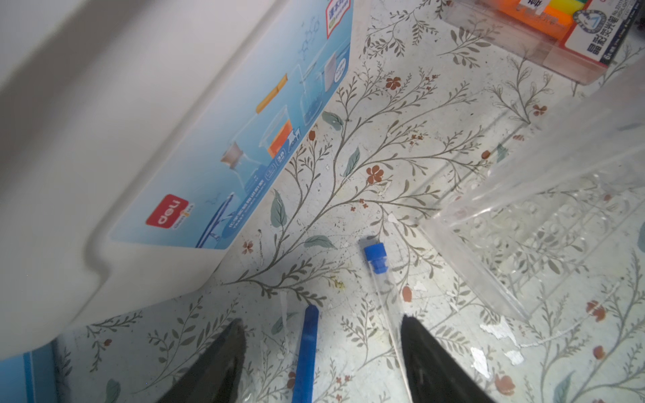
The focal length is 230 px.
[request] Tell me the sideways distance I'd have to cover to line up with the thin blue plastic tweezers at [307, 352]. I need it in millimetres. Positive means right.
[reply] -10
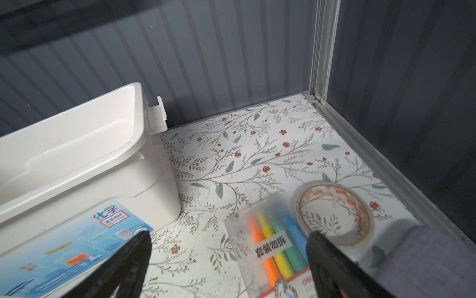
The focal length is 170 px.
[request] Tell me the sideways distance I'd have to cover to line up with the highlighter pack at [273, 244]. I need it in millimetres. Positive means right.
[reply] 59
